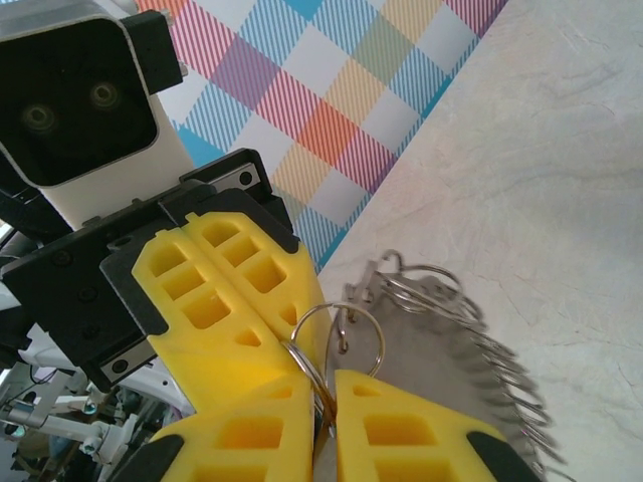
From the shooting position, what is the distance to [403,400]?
74mm

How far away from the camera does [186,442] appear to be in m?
0.062

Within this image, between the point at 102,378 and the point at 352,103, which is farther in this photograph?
the point at 352,103

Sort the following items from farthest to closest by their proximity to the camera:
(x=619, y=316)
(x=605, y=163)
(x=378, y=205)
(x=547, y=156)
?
(x=378, y=205)
(x=547, y=156)
(x=605, y=163)
(x=619, y=316)

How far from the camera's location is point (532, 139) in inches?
16.97

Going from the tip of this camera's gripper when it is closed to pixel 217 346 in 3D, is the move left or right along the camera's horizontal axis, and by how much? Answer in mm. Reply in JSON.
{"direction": "left", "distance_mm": 26}

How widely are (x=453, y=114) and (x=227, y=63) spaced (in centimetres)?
37.6

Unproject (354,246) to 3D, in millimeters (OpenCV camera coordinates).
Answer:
(63, 7, 670)

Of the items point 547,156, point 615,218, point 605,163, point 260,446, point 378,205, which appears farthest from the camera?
point 378,205

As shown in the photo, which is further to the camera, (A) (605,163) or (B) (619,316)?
(A) (605,163)

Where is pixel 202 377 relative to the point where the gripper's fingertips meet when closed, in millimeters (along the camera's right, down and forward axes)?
(-30, -1, 6)

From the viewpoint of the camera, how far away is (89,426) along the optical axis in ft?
4.035

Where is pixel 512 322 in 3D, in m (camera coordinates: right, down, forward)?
(0.168, 0.069, 0.336)

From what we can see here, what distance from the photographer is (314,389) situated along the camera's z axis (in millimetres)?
87

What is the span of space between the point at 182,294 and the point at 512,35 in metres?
0.659

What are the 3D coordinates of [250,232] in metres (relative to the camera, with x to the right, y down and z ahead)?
(-0.021, -0.003, 0.123)

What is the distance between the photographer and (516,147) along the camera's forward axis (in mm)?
447

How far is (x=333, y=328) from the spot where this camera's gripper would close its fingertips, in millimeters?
27

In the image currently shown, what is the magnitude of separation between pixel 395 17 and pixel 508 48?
214 millimetres

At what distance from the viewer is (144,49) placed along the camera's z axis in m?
0.121

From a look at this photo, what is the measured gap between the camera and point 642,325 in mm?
254

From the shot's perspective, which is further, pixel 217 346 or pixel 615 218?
pixel 615 218

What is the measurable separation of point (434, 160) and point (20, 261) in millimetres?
554

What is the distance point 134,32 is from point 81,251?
7.1 cm

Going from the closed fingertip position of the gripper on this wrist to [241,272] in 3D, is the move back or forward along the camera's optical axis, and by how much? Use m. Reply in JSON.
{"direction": "forward", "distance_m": 0.020}

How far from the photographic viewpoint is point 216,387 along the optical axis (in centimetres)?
9.9

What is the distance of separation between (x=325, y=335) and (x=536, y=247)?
31.5cm
